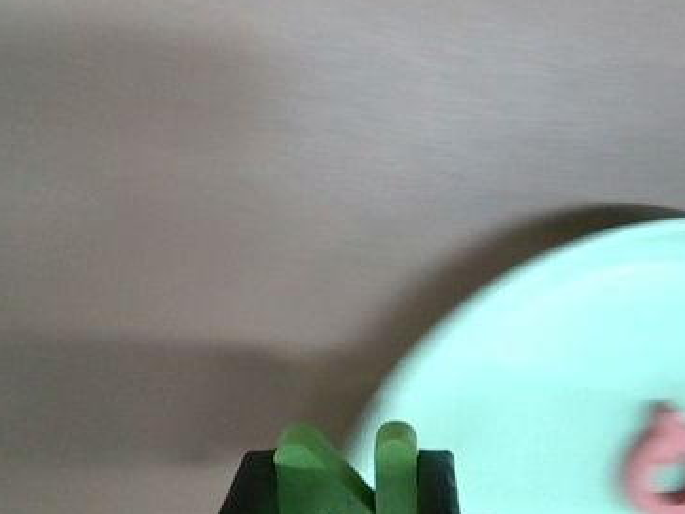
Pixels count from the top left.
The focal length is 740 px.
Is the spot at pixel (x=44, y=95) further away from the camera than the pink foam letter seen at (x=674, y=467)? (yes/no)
no

